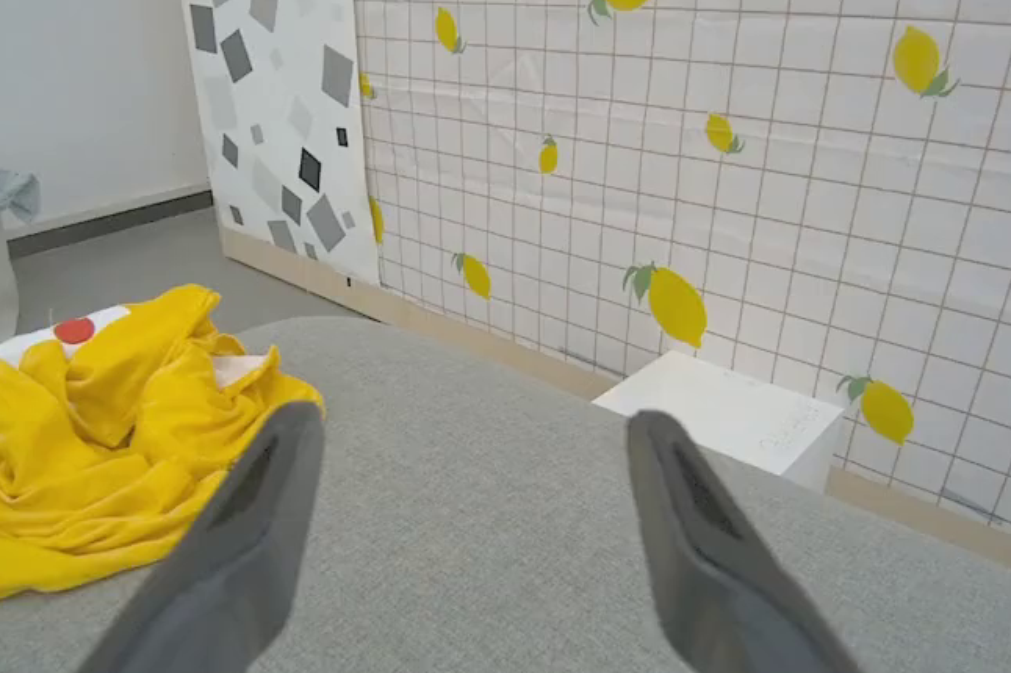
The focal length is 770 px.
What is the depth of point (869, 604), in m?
0.308
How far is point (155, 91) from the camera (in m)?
1.964
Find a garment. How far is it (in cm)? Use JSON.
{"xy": [100, 434], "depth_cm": 39.2}
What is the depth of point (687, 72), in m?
0.840
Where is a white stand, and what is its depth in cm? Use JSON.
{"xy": [747, 418], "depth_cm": 84.2}
